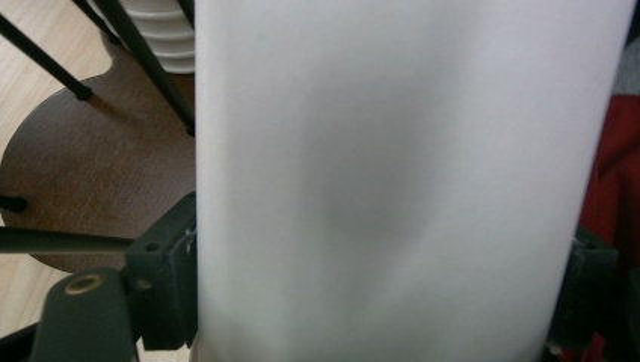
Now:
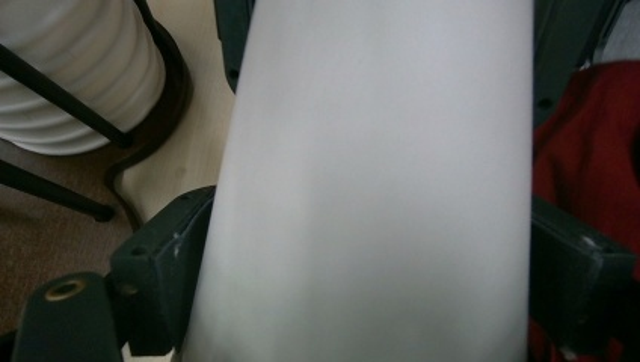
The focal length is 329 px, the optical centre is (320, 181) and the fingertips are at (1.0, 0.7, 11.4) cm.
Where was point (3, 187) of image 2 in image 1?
[120, 90]
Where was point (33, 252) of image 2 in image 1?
[135, 148]
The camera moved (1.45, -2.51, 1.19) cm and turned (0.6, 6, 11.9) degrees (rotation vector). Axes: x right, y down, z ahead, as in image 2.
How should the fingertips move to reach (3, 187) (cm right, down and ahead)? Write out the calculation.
Match in image 1: (120, 90)
Lens distortion: small
Without the rotation = (120, 90) rotated by (-0.6, -6, -11.9) degrees = (54, 137)
Parallax in x = 54 − 3 = 51 px
Pixels from centre = 54 − 320 = -266 px
Depth = (focal length × move right − pixels from centre × move ahead) / parallax = (329 × 1.45 − (-266) × 1.19) / 51 = (477.05 − (-316.54)) / 51 = 793.59 / 51 = 15.6 cm
Right of the camera ≈ -15.2 cm
Down from the camera ≈ 0.3 cm
From the fingertips = (right, down, depth) − fingertips = (-15.2, 0.3, 15.6) − (1.0, 0.7, 11.4) = (-16.2, -0.4, 4.2) cm
Between the fingers? no
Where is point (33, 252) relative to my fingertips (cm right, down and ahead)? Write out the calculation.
Match in image 1: (135, 148)
Lens distortion: small
Without the rotation = (135, 148) rotated by (-0.6, -6, -11.9) degrees = (84, 195)
Parallax in y = 195 − 252 = -57 px
Pixels from centre = 195 − 181 = 14 px
Depth = (focal length × move down − pixels from centre × move ahead) / parallax = (329 × (-2.51) − 14 × 1.19) / (-57) = (-825.79 − 16.66) / (-57) = -842.45 / (-57) = 14.8 cm
Right of the camera = (x − centre x) × depth / focal length = (33 − 320) × 14.8 / 329 = -12.9 cm
Down from the camera = (y − centre y) × depth / focal length = (252 − 181) × 14.8 / 329 = 3.2 cm
From the fingertips = (right, down, depth) − fingertips = (-12.9, 3.2, 14.8) − (1.0, 0.7, 11.4) = (-13.9, 2.5, 3.4) cm
Between the fingers? no
